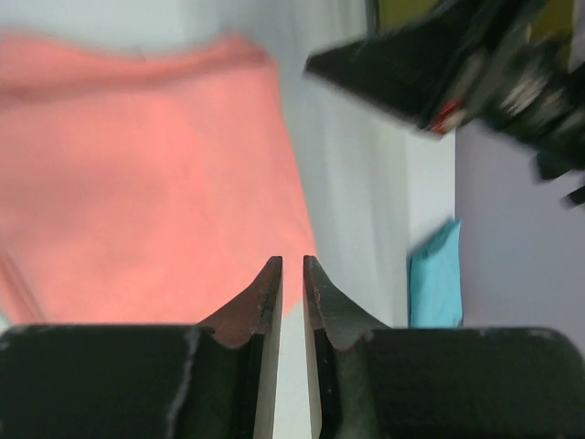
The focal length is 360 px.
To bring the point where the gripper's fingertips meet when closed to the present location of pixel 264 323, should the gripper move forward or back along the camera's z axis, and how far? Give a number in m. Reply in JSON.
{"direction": "back", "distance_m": 0.068}

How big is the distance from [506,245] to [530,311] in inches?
5.84

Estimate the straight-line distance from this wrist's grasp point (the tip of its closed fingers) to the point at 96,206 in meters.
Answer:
0.135

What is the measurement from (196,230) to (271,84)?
14.1 centimetres

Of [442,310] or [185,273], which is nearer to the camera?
[185,273]

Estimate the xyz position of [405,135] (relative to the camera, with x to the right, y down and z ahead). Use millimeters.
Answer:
(164, -130, 534)

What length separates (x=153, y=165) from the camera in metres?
0.234

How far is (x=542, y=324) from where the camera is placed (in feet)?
2.386

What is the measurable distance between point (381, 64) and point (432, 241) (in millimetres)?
467

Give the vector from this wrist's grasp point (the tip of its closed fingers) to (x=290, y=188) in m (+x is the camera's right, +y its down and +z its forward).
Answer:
(-0.003, -0.049, 0.184)

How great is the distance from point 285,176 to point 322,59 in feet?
0.393

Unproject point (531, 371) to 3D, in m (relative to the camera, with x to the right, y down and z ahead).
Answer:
(0.021, 0.013, 0.032)

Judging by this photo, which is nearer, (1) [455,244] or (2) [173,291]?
(2) [173,291]

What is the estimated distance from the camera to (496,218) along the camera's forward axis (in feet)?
2.379

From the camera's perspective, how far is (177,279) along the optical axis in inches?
9.91

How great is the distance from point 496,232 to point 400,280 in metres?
0.312

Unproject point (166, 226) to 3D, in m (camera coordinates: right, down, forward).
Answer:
(-0.088, 0.003, 0.243)

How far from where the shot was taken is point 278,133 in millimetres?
317

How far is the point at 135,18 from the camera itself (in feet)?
0.747

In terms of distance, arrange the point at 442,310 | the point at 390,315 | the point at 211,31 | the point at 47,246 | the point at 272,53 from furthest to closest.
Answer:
1. the point at 442,310
2. the point at 390,315
3. the point at 272,53
4. the point at 211,31
5. the point at 47,246

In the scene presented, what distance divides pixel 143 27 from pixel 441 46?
0.190m

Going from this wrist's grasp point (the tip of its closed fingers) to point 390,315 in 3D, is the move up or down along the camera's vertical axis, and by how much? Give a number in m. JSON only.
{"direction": "down", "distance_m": 0.125}

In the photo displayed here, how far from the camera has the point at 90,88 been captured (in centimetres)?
20.1

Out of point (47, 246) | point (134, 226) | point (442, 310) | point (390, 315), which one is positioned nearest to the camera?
point (47, 246)

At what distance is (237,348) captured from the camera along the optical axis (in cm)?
4.4

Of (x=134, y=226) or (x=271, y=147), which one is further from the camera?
(x=271, y=147)

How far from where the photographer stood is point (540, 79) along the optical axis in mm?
219
